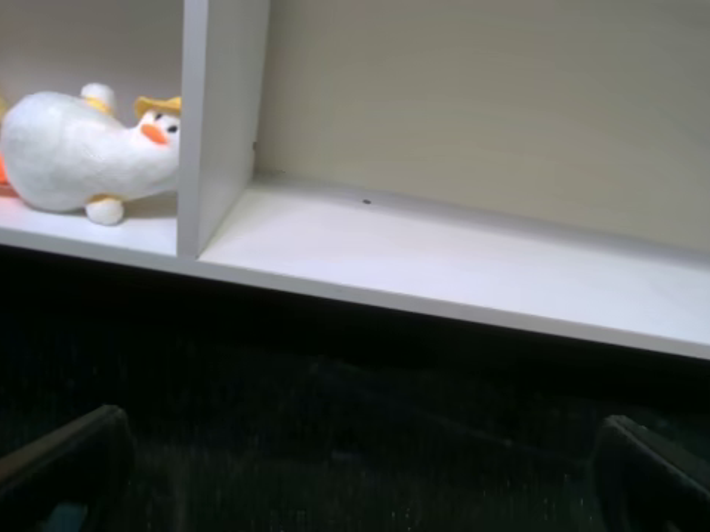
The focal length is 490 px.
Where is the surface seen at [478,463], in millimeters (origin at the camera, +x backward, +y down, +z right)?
(-319, 131, 82)

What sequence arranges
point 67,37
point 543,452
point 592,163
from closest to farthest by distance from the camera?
point 543,452
point 67,37
point 592,163

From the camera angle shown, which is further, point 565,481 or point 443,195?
point 443,195

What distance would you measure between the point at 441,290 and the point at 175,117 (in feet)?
0.679

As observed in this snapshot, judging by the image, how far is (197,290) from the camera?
448mm

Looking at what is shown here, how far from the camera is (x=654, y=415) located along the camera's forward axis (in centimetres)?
39.2

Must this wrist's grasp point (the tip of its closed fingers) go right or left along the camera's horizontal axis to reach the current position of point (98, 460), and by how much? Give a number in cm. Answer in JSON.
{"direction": "left", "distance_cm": 4.7}

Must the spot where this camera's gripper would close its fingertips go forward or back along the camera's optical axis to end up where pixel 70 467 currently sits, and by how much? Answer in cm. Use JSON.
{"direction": "back", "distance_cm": 2.2}

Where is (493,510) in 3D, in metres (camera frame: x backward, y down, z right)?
(-0.288, 0.148, 0.084)

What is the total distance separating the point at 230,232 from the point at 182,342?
100mm

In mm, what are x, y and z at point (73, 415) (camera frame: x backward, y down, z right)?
(-301, 93, -175)

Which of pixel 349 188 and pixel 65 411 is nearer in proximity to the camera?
pixel 65 411

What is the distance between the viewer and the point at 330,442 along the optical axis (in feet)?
1.035

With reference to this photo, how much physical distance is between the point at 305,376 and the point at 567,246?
0.271m

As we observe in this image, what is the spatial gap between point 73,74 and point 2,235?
0.640 ft

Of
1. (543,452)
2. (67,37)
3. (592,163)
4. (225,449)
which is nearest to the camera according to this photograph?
(225,449)

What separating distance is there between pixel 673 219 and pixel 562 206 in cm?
11.9

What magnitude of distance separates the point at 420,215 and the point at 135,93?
0.903 ft

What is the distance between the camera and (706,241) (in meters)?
0.506

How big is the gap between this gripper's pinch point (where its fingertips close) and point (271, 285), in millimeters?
223

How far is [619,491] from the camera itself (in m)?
0.087

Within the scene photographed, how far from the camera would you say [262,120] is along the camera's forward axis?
0.450 metres

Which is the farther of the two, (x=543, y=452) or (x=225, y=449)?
(x=543, y=452)

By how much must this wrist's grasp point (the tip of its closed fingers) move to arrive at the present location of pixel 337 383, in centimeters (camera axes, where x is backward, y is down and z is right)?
(-26.6, 5.7, -1.5)

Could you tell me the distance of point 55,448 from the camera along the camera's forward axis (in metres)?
0.078

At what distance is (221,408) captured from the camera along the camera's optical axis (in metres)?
0.325

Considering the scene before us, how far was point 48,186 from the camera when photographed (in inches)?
12.13
